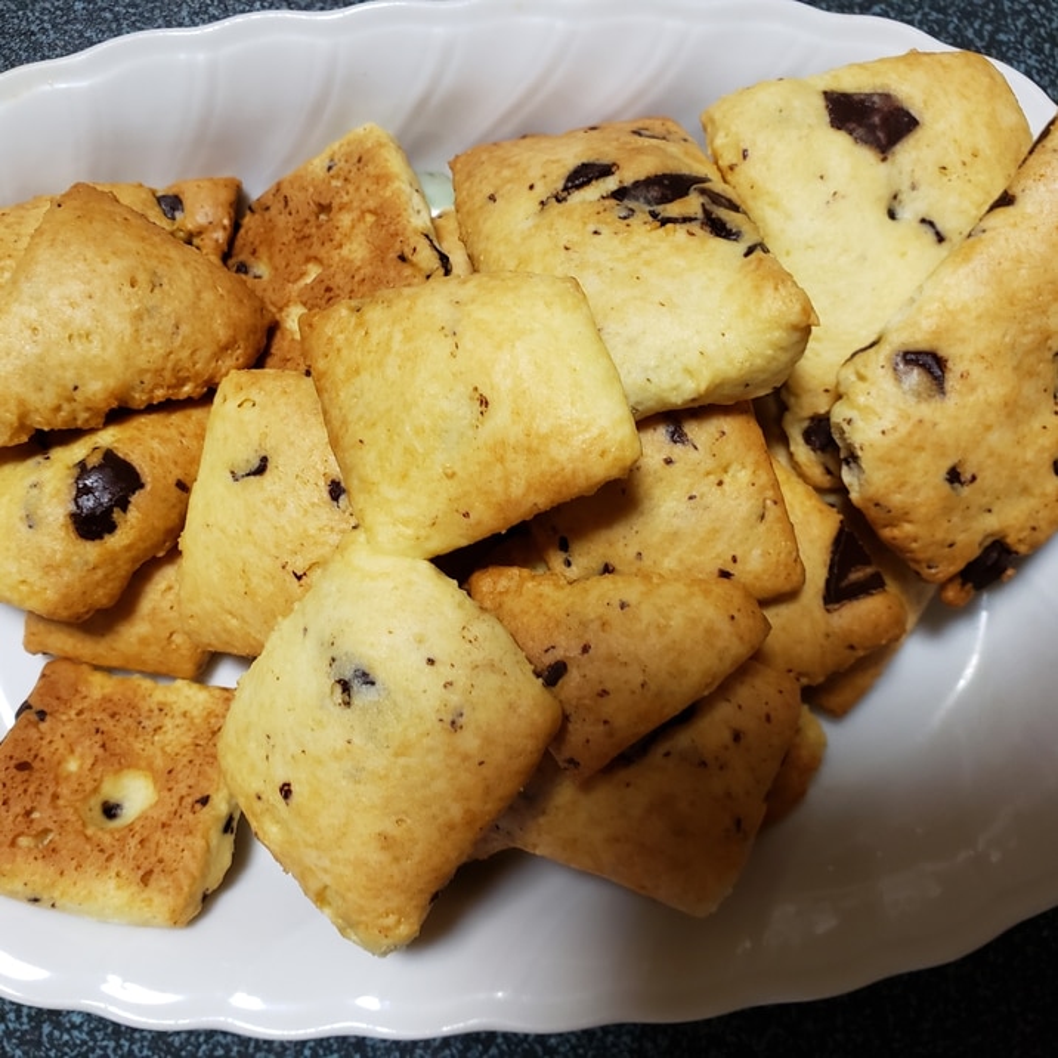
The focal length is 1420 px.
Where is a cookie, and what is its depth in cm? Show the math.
Location: (865, 197)
Edges: (797, 466), (918, 52)
Size in the image = √((918 - 797)² + (466 - 52)²) = 431 px
Actual size ≈ 6.3 cm
Distance from the camera = focal length × actual size / size in the image = 1420 × 6.3 / 431 = 20.8 cm
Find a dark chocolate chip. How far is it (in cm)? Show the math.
Location: (658, 188)
Edges: (608, 197), (708, 179)
Size in the image = √((708 - 608)² + (197 - 179)²) = 102 px
Actual size ≈ 1.5 cm
Distance from the camera = focal length × actual size / size in the image = 1420 × 1.5 / 102 = 20.9 cm
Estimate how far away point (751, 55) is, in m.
0.226
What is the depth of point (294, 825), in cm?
19.9
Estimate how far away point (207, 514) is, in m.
0.210
